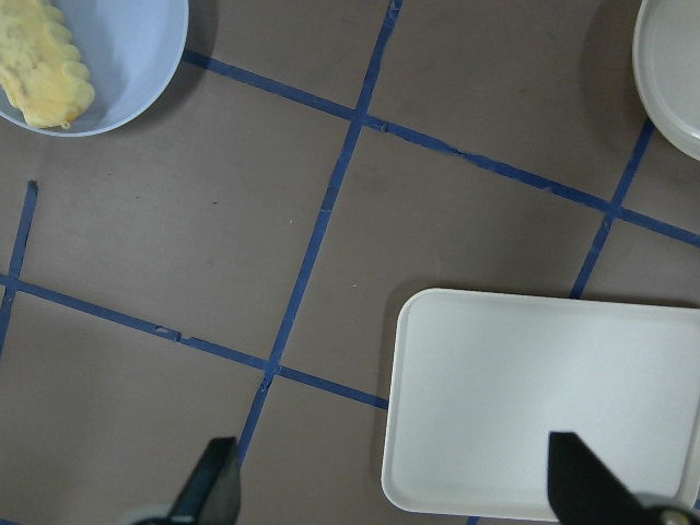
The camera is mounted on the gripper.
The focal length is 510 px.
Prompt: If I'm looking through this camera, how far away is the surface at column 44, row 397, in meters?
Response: About 0.472 m.

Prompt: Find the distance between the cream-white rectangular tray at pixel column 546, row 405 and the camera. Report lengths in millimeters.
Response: Roughly 472 mm from the viewpoint.

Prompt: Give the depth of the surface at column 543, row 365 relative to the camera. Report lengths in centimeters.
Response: 46.6 cm or so.

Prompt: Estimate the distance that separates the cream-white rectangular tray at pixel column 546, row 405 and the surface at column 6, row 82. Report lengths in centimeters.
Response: Roughly 52.4 cm.

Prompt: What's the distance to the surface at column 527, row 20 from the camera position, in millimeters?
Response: The camera is 415 mm from the surface at column 527, row 20.

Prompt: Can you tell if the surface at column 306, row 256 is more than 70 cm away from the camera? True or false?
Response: False.

